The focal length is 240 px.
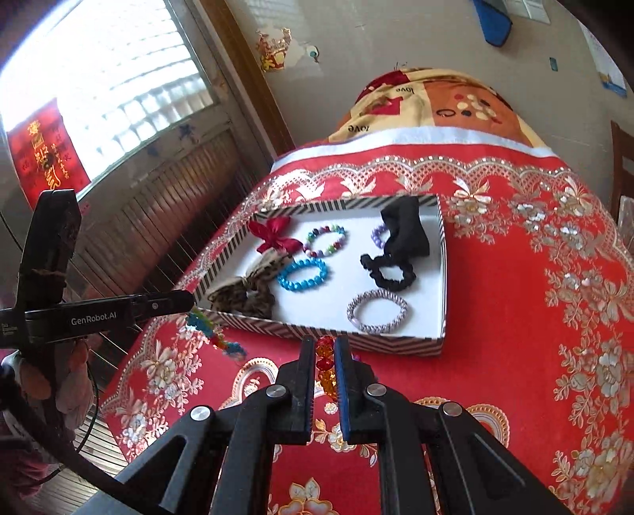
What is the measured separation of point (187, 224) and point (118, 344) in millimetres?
372

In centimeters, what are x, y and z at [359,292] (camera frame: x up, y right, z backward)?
(-1.3, 4.7, -27.8)

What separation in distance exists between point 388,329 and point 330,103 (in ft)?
2.709

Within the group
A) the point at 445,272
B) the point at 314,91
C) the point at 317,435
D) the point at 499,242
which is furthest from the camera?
the point at 314,91

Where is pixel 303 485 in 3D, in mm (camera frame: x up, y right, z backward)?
(-174, -13, -154)

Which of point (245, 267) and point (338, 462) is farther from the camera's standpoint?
point (245, 267)

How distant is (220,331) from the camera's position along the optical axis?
31.4 centimetres

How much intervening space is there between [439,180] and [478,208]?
0.324ft

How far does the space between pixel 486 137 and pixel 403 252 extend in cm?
36.5

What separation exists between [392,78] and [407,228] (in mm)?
631

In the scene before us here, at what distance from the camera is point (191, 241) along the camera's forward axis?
616 mm

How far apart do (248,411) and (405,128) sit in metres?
0.555

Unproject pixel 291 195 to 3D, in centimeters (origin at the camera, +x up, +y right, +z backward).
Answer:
(18.9, -6.1, -51.7)

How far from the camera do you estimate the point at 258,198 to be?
22.64 inches

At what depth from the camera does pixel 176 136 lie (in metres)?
0.499

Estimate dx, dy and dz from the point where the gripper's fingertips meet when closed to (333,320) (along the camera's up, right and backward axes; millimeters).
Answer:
(-6, 15, -135)

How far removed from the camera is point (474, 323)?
204 millimetres

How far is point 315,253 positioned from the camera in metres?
0.345

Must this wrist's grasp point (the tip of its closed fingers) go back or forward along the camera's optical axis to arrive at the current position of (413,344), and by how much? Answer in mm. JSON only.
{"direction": "forward", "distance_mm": 57}

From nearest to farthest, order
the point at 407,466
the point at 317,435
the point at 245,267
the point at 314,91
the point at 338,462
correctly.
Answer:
the point at 407,466 < the point at 338,462 < the point at 317,435 < the point at 245,267 < the point at 314,91

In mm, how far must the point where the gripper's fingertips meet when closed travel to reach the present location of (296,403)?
54

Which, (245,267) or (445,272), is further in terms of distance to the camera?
(245,267)

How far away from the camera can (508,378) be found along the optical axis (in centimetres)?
15.4

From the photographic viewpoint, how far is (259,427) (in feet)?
0.199

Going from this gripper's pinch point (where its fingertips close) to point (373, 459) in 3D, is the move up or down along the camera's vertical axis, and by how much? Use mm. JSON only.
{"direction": "down", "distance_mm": 108}

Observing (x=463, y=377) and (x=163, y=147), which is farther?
(x=163, y=147)

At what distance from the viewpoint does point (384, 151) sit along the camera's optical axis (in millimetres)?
440
